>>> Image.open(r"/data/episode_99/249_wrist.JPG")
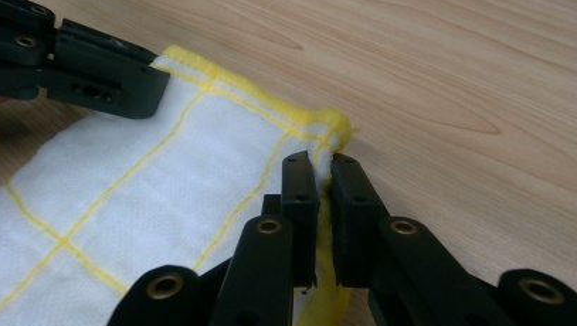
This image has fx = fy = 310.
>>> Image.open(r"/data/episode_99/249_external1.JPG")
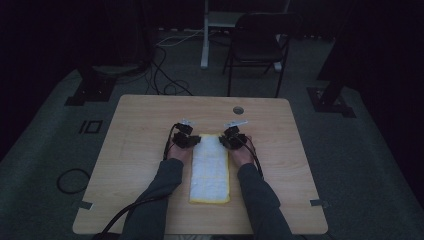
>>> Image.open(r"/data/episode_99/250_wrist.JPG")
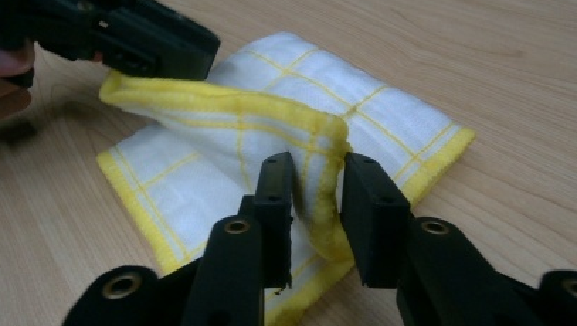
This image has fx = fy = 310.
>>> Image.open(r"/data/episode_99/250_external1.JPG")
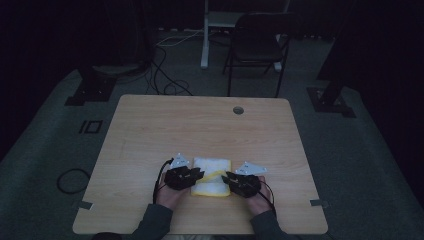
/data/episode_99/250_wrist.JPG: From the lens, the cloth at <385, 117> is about 0.141 m away.
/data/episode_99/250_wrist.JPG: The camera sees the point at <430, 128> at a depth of 0.136 m.
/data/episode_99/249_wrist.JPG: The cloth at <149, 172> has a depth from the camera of 0.106 m.
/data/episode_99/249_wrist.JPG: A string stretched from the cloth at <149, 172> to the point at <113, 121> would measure 0.036 m.
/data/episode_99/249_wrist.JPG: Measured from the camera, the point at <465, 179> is 0.120 m away.
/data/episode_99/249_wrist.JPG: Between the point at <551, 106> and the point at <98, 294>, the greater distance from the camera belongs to the point at <551, 106>.
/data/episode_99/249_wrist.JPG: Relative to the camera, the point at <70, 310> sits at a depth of 0.085 m.
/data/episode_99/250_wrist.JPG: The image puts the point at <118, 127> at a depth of 0.191 m.
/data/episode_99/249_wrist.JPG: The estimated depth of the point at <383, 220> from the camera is 0.074 m.
